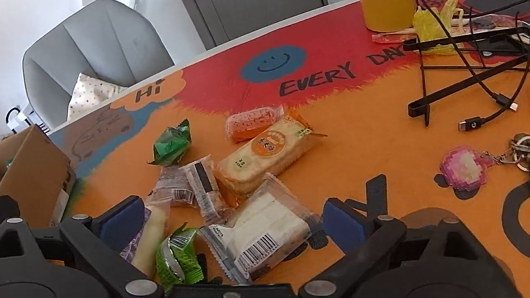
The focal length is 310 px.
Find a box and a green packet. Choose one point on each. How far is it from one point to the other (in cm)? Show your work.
Box: at (35, 177), depth ~ 30.3 cm
Green packet: at (172, 145), depth ~ 30.7 cm
Gap in the image plane ~ 17.5 cm
Depth gap = 30.7 - 30.3 = 0.4 cm
Total distance = sqrt(gap in the image plane**2 + depth gap**2) = sqrt(17.5**2 + 0.4**2) = 17.5 cm
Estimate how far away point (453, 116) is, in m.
0.226
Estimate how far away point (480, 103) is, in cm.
22.0
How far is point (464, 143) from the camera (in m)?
0.201
